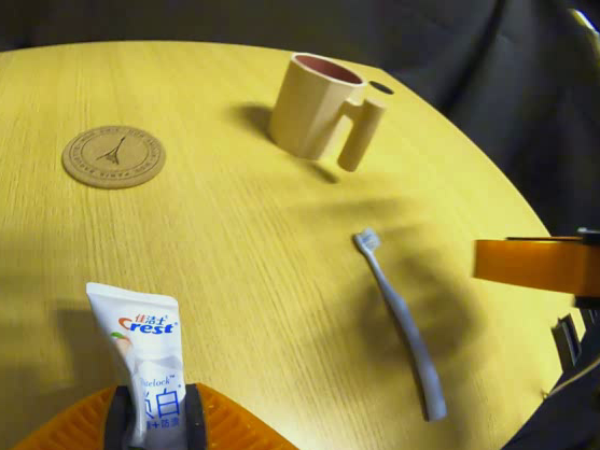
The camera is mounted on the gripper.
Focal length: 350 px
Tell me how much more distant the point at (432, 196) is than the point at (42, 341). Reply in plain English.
My estimate is 28 cm.

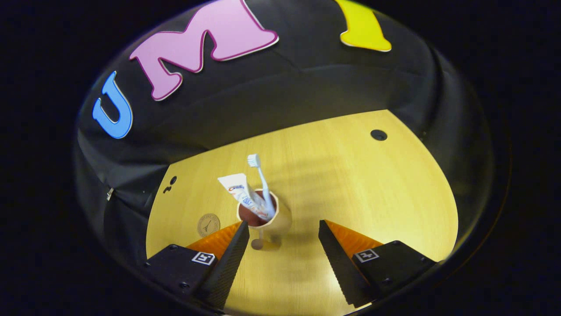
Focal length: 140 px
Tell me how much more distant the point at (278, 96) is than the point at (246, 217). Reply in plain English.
My estimate is 11 cm.

